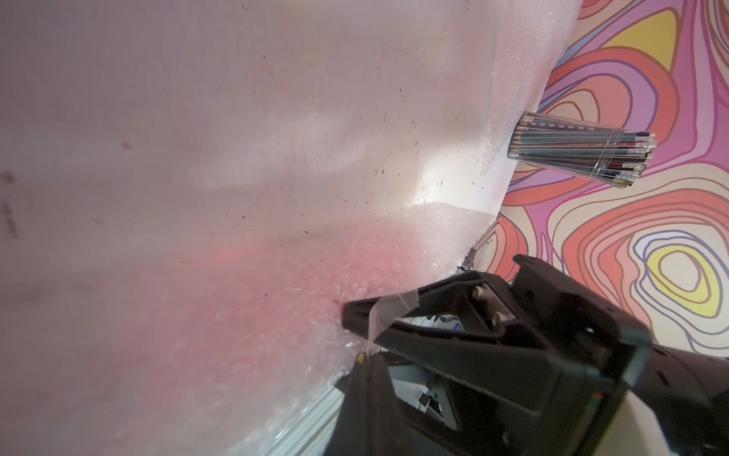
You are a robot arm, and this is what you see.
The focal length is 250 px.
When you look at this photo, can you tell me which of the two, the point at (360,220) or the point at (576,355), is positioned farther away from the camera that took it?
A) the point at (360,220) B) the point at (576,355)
A

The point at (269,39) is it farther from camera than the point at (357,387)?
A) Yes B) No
A

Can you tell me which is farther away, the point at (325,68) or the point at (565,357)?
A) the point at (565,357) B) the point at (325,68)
B

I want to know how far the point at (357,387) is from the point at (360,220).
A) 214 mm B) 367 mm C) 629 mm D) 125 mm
D

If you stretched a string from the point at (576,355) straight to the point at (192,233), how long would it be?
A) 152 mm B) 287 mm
A

